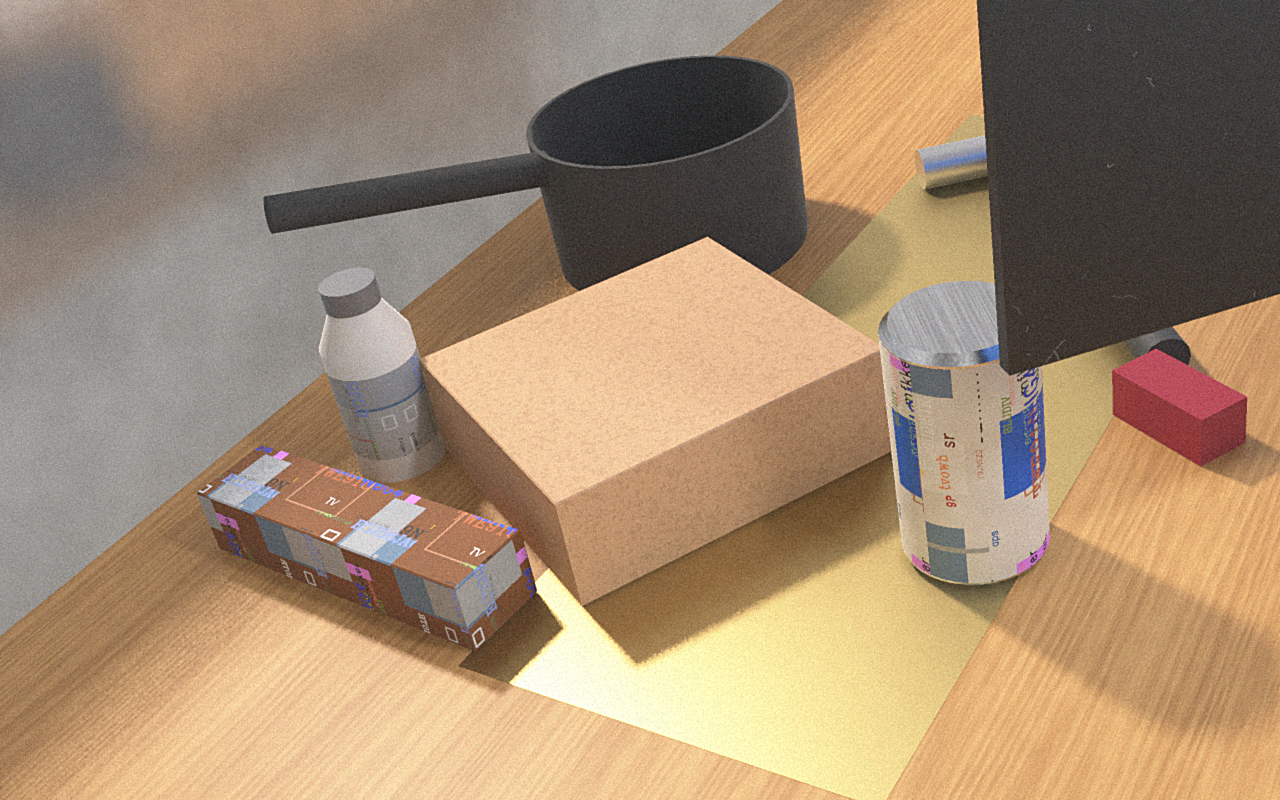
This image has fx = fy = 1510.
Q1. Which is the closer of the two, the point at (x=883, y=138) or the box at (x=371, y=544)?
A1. The box at (x=371, y=544).

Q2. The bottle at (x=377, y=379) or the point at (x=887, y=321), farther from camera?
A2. The bottle at (x=377, y=379).

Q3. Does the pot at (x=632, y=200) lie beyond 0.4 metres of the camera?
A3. Yes.

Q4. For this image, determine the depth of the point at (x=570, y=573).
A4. About 0.700 metres.

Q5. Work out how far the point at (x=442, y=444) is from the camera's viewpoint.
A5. About 0.835 metres.

